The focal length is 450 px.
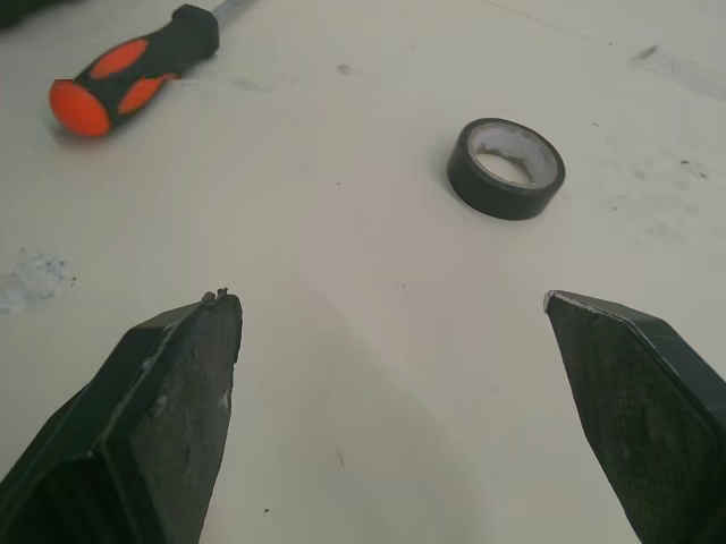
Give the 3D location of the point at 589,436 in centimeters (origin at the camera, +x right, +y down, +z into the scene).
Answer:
(4.3, 3.2, 8.3)

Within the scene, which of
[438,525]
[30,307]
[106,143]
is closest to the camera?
[438,525]

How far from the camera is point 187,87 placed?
0.220 metres

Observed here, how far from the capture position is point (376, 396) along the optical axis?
0.454 ft

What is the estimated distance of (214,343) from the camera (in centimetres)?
8.3

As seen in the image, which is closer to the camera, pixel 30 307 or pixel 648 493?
pixel 648 493

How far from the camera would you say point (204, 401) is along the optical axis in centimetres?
7.5

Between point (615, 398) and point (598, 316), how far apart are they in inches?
0.56

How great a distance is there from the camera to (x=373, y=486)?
12.2 cm

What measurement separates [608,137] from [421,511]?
0.236 metres

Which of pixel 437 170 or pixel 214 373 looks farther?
pixel 437 170

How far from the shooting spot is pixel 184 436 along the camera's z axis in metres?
0.065

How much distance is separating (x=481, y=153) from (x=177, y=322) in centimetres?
18.6

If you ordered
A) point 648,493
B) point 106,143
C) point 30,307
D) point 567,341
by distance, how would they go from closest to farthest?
point 648,493, point 567,341, point 30,307, point 106,143

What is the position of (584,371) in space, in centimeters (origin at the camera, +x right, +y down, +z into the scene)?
(4.3, 1.9, 8.4)

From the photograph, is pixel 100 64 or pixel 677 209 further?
pixel 677 209

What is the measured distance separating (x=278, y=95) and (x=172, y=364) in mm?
194

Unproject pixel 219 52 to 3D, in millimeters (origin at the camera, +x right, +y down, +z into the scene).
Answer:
(-77, -118, 240)

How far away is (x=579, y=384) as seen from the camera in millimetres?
86

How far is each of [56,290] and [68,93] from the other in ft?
0.246

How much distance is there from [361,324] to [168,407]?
0.097 m

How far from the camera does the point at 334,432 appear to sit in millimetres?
129

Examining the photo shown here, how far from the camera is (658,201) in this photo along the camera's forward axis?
0.230 meters
